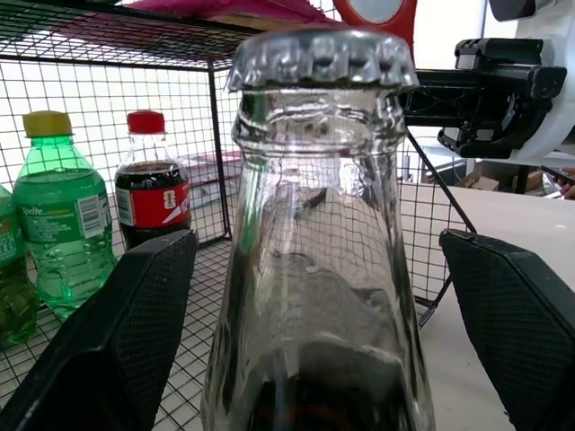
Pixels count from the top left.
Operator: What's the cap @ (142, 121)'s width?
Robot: 1.8 cm
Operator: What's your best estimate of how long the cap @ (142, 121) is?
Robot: 2.7 cm
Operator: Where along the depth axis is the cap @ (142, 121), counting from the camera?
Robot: 28.1 cm
